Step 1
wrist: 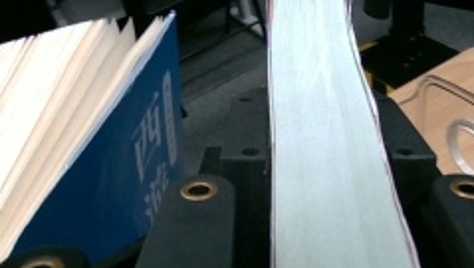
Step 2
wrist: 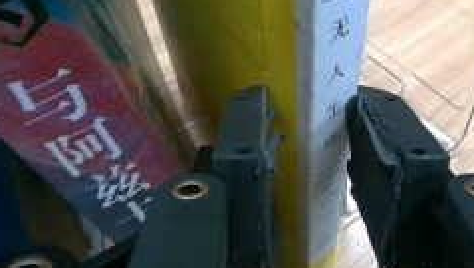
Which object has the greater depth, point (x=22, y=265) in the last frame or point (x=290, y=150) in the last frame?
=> I think point (x=290, y=150) in the last frame.
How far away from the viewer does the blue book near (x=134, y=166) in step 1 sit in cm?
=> The depth is 14.4 centimetres.
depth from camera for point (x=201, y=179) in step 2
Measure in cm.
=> Roughly 7.7 centimetres from the viewpoint.
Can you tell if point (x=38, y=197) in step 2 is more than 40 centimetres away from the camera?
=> No.
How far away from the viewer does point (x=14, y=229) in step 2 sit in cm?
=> Estimated at 14.7 centimetres.
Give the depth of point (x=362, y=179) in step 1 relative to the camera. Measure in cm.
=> Depth: 7.6 centimetres.
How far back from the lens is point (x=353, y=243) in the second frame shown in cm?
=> About 19.5 centimetres.
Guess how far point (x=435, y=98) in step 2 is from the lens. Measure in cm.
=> Around 24.4 centimetres.
